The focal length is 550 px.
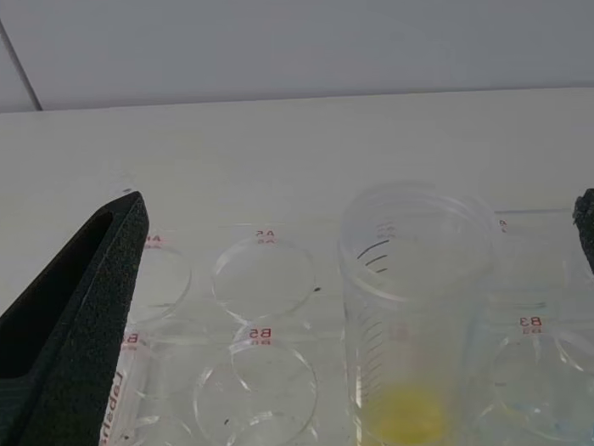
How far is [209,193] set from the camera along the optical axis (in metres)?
0.299

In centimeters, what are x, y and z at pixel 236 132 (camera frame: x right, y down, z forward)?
(-3.6, -5.4, 33.4)

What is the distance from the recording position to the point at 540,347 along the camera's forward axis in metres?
0.220

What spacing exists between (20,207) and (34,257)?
4.1 cm

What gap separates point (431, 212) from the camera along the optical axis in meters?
0.267

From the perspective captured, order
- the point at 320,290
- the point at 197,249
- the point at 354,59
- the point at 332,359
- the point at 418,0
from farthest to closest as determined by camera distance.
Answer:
the point at 354,59, the point at 418,0, the point at 197,249, the point at 320,290, the point at 332,359

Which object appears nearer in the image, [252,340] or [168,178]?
[252,340]

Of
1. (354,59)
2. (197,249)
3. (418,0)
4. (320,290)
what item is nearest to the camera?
(320,290)

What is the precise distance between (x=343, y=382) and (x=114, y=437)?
89 mm

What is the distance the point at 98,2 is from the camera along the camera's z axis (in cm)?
30.9

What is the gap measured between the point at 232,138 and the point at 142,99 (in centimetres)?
7.2

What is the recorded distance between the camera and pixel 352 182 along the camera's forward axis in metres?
0.298

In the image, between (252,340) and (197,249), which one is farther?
(197,249)

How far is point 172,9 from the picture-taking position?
0.313 meters

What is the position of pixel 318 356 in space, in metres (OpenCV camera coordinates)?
(0.009, 0.055, 0.225)

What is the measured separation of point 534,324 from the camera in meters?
0.228

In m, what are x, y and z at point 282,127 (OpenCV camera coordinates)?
(-0.008, -0.058, 0.336)

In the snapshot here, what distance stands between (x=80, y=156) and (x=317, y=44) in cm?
15.6

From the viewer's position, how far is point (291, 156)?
1.037 ft

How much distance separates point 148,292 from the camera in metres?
0.255

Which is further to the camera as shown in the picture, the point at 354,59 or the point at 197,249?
the point at 354,59

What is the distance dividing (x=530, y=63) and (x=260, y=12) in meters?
0.170

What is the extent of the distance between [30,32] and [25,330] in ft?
0.967
